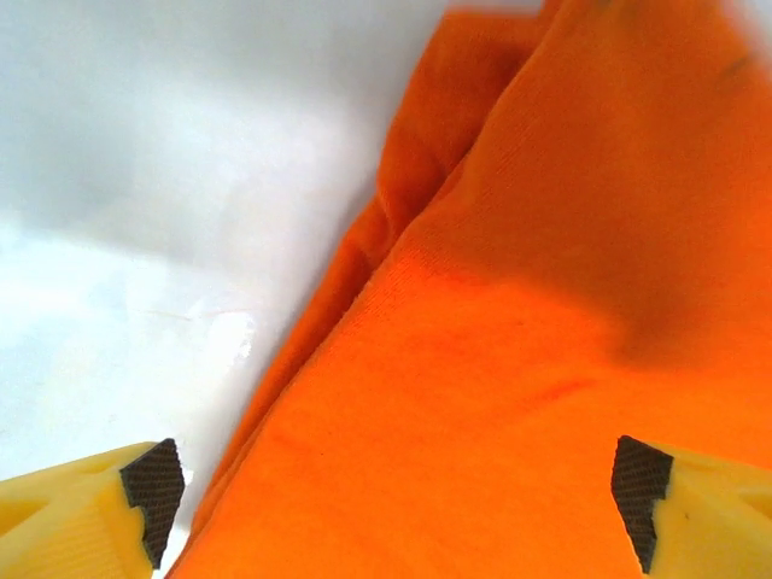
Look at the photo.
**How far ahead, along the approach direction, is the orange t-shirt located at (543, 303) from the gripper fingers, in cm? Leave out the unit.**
4.0

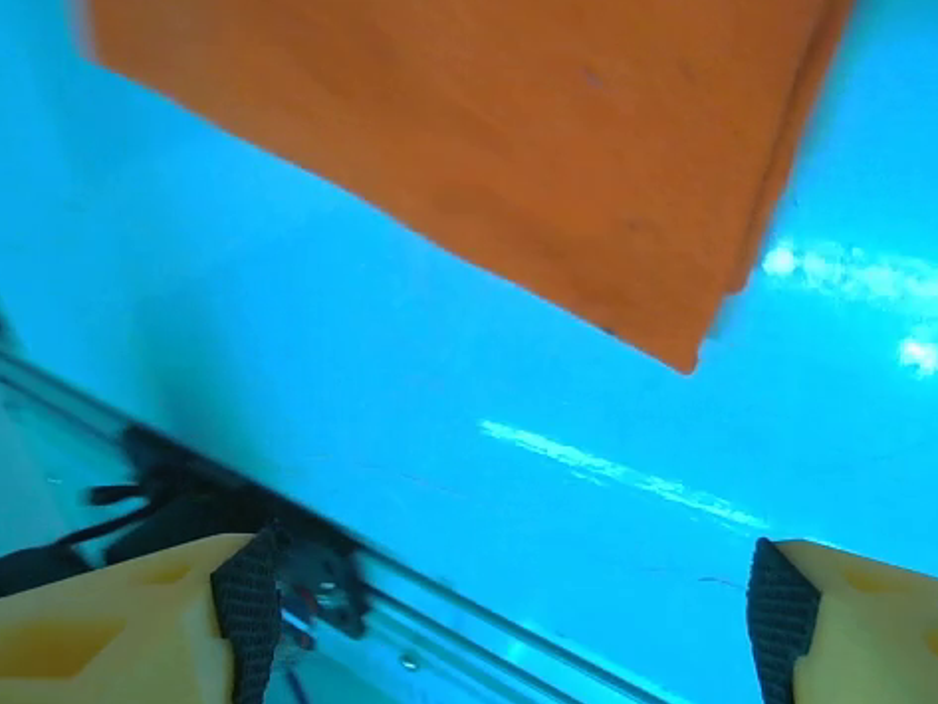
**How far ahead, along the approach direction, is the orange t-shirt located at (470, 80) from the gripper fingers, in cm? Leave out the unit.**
13.6

